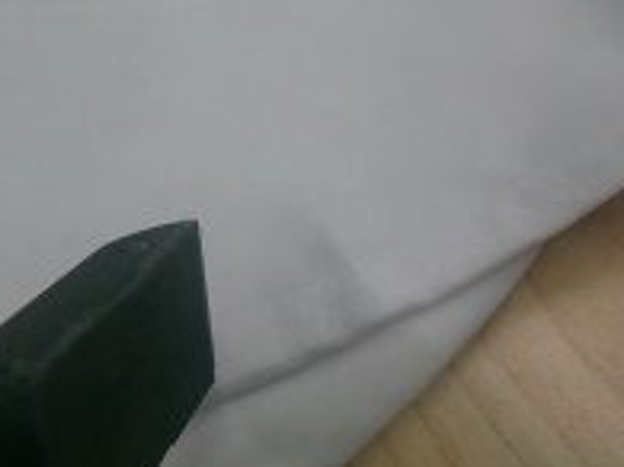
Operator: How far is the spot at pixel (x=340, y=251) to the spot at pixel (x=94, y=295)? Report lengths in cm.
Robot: About 5.7cm apart.
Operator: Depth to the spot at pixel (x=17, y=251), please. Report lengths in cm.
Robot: I'd say 13.4cm.
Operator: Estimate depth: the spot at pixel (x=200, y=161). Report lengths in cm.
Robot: About 14.3cm.
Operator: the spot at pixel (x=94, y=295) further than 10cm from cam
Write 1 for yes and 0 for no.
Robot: 0
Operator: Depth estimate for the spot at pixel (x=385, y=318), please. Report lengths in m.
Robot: Roughly 0.112m.
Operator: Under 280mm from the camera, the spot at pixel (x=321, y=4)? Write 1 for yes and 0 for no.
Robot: 1
